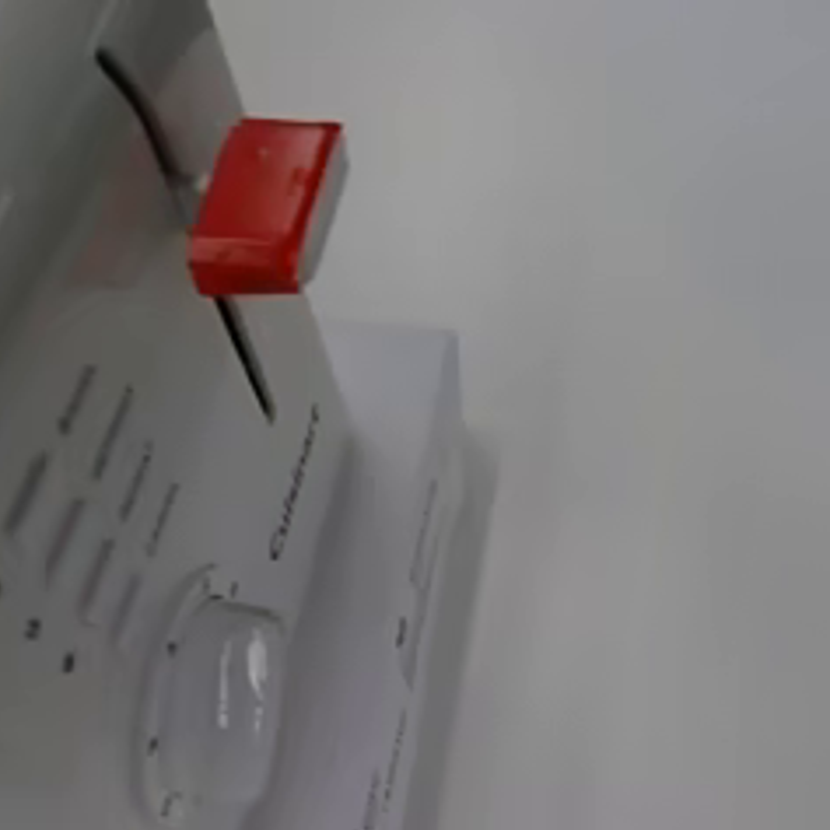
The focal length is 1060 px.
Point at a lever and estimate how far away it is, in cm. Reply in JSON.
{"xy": [264, 204], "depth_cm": 17.6}
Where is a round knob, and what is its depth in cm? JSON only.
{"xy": [218, 691], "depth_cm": 21.6}
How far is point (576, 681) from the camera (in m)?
0.320
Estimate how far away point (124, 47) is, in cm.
16.9
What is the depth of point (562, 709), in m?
0.316
